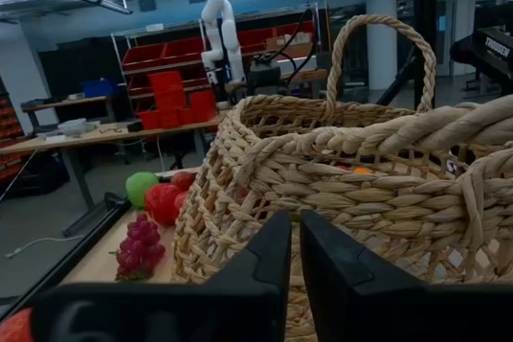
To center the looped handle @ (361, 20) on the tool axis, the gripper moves 9.5 cm right and 10.0 cm up.
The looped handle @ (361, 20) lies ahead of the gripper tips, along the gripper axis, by 30.9 cm.
